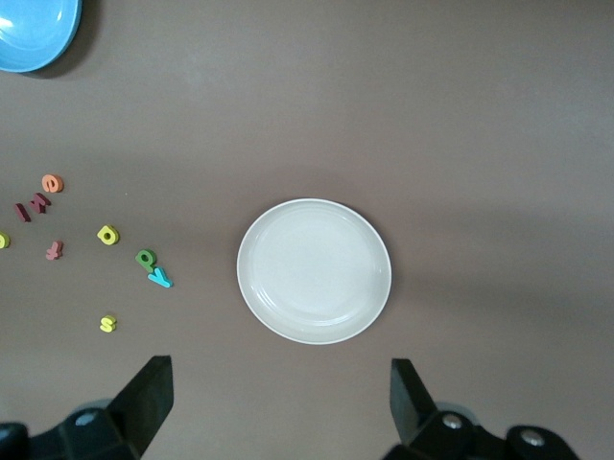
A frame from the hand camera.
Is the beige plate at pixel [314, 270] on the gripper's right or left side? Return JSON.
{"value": "right"}

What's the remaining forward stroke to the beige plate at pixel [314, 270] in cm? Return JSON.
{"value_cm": 32.7}

